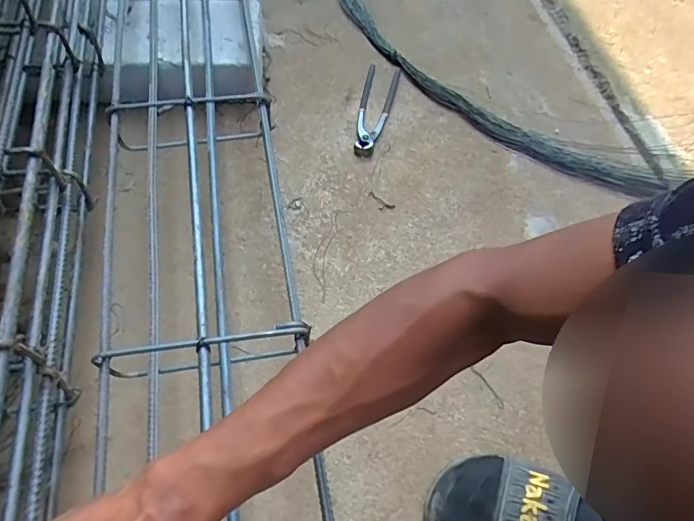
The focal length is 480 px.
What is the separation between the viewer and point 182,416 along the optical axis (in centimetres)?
53.8

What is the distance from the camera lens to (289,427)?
0.29 meters

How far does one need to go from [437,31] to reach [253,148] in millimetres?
480

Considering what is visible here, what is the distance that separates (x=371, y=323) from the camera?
30.5 cm

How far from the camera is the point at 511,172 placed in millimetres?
750

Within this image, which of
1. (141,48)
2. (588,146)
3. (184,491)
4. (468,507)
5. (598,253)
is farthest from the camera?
(588,146)

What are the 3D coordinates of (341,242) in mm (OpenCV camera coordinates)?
(-8, -25, 669)

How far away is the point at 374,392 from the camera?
299mm

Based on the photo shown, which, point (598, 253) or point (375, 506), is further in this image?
point (375, 506)

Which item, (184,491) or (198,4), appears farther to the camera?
(198,4)

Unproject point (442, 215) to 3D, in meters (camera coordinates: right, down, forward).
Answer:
(0.141, -0.067, 0.708)

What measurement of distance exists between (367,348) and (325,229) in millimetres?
390

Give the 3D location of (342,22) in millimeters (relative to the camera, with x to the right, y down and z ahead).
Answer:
(-9, -461, 927)

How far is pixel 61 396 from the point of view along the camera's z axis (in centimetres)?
46.0

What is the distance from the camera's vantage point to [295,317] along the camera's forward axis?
46.4cm

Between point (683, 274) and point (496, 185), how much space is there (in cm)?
55.7

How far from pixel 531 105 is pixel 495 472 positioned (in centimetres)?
61.9

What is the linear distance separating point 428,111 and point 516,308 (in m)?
0.61

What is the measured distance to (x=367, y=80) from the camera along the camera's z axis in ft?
2.76

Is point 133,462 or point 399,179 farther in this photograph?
point 399,179

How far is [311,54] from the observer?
0.88 metres

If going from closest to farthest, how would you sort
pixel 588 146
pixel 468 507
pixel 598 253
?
pixel 598 253 → pixel 468 507 → pixel 588 146

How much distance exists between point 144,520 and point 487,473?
0.36m
